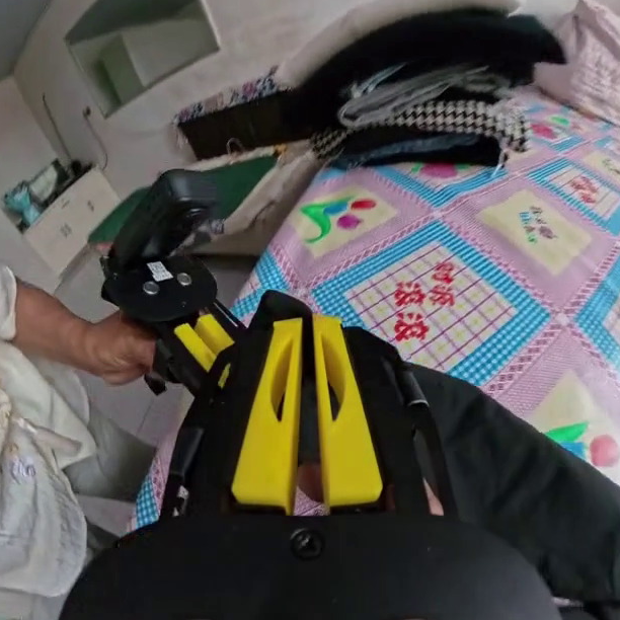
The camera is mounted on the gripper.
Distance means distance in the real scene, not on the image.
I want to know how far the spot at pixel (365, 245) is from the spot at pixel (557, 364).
47.5 cm.
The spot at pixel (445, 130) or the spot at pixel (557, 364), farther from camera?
The spot at pixel (445, 130).
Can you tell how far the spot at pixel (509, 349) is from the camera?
41.5 cm.
